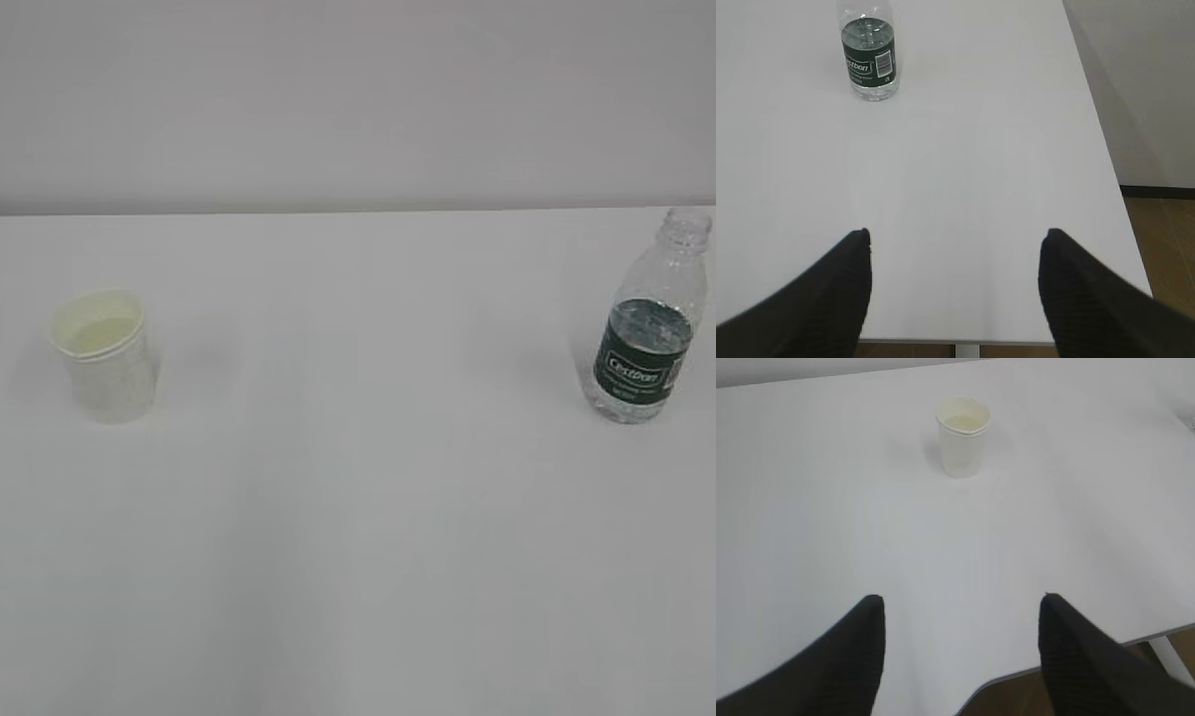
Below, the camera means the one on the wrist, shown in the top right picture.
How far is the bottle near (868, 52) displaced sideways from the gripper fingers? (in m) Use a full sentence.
The off-center distance of the bottle near (868, 52) from the gripper centerline is 0.087m to the left.

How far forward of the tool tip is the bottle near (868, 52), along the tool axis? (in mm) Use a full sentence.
Depth-wise, along the approach, the bottle near (868, 52) lies in front of the fingers by 324mm.

